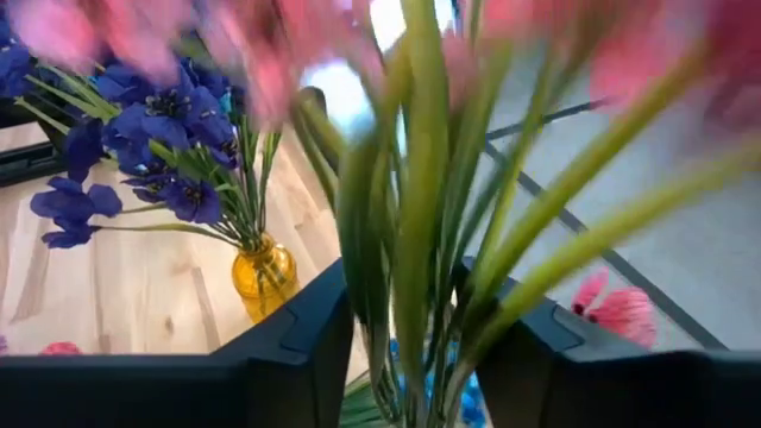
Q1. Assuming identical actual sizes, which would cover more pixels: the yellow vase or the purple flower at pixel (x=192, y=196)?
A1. the purple flower

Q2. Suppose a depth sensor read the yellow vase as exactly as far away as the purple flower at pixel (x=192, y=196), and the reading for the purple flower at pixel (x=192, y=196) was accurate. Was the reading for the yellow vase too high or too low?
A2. too low

